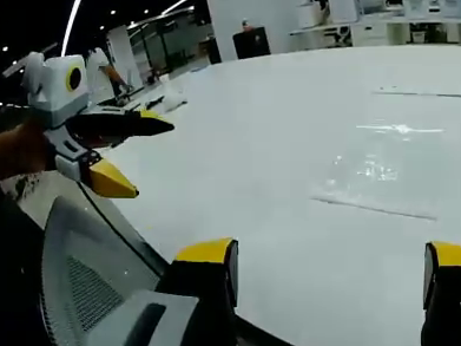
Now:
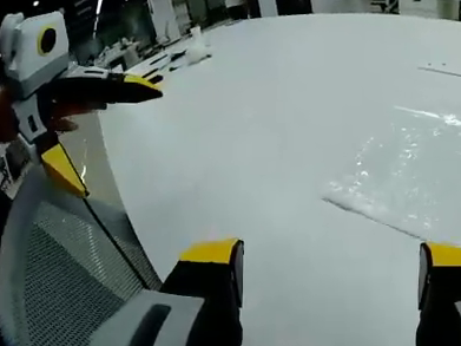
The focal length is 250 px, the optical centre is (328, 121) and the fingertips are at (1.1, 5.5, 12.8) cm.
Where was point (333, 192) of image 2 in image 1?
[320, 192]
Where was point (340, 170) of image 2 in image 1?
[321, 176]
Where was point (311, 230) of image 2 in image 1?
[310, 221]
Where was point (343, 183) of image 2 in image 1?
[327, 185]
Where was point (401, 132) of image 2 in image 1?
[366, 143]
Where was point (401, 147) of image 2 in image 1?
[369, 153]
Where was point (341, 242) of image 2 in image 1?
[335, 226]
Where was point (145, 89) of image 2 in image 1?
[159, 123]
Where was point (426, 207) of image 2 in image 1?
[397, 193]
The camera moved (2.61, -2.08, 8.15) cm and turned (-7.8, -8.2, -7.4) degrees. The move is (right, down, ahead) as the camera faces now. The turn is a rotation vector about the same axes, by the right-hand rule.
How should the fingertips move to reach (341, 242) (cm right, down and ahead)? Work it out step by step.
Match in image 1: (335, 226)
Lens distortion: large, but it has little effect on this depth
With the camera's turn undone = (335, 226) rotated by (7.8, 8.2, 7.4) degrees = (359, 191)
Shift in y = 191 - 242 = -51 px
Pixels from centre = 191 - 121 = 70 px
Depth = (focal length * move down - pixels from centre * move ahead) / shift = (250 * (-2.08) - 70 * 8.15) / (-51) = (-520 - 570.5) / (-51) = -1090.5 / (-51) = 21.4 cm
Right of the camera ~ 1.2 cm
Down from the camera ~ 11.4 cm
From the fingertips = (right, down, depth) - fingertips = (1.2, 11.4, 21.4) - (1.1, 5.5, 12.8) = (0.1, 5.9, 8.6) cm
Would the fingertips close on that exact spot? no
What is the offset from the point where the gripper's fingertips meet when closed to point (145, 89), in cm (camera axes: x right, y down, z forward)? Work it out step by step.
Match in image 1: (159, 123)
Lens distortion: too large to triangulate
Estimated depth ~ 21.0 cm
Right of the camera ~ -19.3 cm
Down from the camera ~ -3.4 cm
From the fingertips = (right, down, depth) - fingertips = (-19.3, -3.4, 21.0) - (1.1, 5.5, 12.8) = (-20.4, -8.9, 8.2) cm
Would the fingertips close on that exact spot? no
